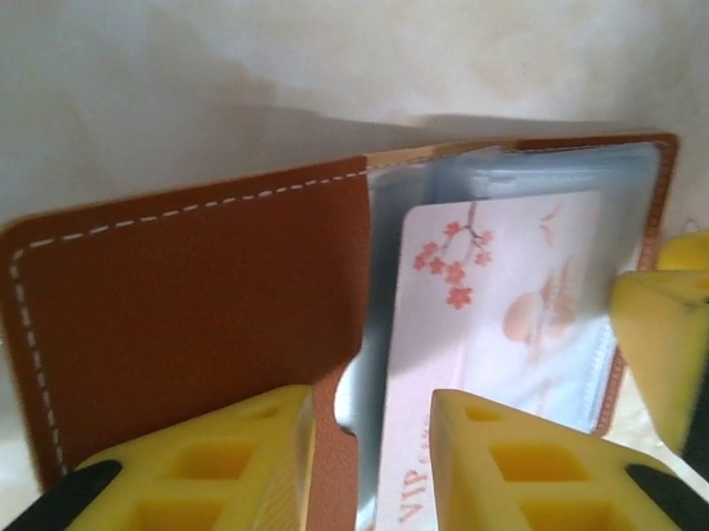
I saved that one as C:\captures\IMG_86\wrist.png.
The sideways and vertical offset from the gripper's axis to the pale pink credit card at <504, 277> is 28 mm to the right and 16 mm up.
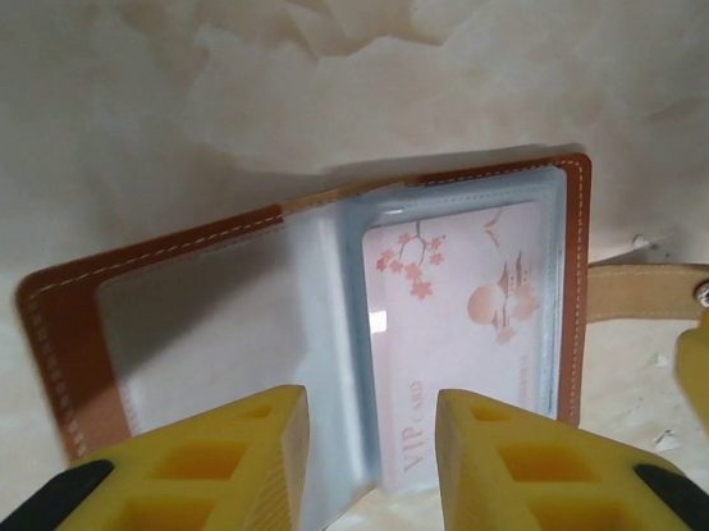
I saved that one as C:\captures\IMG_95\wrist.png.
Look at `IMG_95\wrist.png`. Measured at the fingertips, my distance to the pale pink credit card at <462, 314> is 60 mm.
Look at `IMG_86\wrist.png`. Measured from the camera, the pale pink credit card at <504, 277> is 106 mm away.
